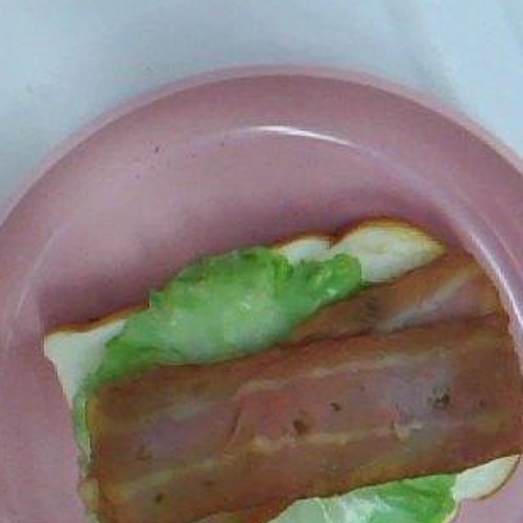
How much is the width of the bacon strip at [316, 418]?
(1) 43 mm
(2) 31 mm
(1) 43 mm
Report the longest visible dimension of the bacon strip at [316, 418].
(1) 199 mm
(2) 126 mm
(2) 126 mm
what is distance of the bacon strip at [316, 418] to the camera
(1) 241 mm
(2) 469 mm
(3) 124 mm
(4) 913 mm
(1) 241 mm
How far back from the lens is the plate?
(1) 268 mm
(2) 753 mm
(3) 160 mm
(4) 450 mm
(1) 268 mm
